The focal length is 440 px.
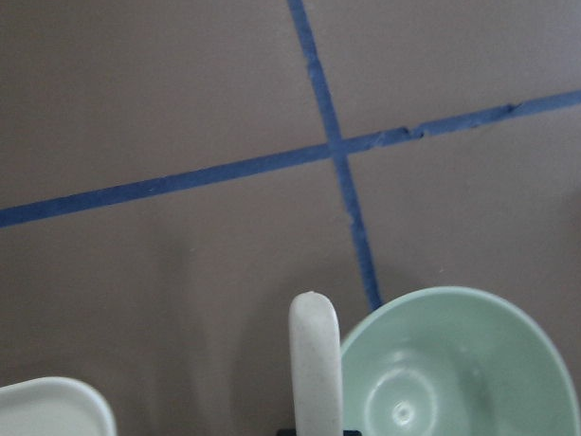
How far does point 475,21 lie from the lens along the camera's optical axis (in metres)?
0.309

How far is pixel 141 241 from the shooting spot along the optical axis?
247mm

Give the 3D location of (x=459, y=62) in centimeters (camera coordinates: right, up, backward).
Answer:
(11.5, 10.6, -30.1)

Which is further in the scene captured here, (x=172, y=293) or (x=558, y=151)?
(x=558, y=151)

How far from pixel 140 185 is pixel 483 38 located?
9.87 inches

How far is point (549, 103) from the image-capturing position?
1.011ft

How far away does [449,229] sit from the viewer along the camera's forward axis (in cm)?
27.9

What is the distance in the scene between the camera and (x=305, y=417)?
0.147 meters

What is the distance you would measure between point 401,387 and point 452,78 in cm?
20.2

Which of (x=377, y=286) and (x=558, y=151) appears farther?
(x=558, y=151)

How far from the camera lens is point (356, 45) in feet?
0.952

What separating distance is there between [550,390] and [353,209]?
0.468ft

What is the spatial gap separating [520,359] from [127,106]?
0.262 m

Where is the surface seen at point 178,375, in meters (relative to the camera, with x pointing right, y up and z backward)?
(-0.060, -0.085, -0.237)

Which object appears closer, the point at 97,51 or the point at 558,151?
the point at 97,51

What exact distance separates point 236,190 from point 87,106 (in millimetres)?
98

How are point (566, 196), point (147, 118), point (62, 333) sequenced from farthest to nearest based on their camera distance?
point (566, 196) → point (147, 118) → point (62, 333)

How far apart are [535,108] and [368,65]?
0.122 m

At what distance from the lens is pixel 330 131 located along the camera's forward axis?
0.277 metres

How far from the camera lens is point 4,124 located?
24.6cm

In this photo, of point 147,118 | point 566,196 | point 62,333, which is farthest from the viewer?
point 566,196

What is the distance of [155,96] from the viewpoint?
0.861 feet

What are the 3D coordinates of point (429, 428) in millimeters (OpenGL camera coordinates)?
(79, -120, -250)
